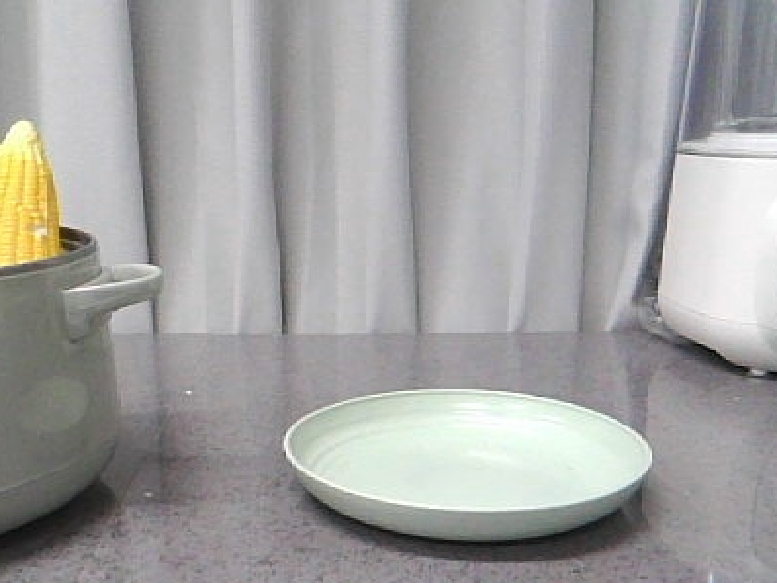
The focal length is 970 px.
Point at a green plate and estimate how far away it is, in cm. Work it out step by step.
Pixel: (466, 464)
Opposite edges: (285, 456), (647, 473)
Size in the image = sqrt((647 - 285)**2 + (473 - 456)**2) = 362 px
Physical size ~ 19.0 cm
Distance from the camera = focal length * physical size / size in the image = 970 * 19.0 / 362 = 50.9 cm
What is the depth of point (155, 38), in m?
0.856
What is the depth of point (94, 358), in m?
0.492
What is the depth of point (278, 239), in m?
0.908
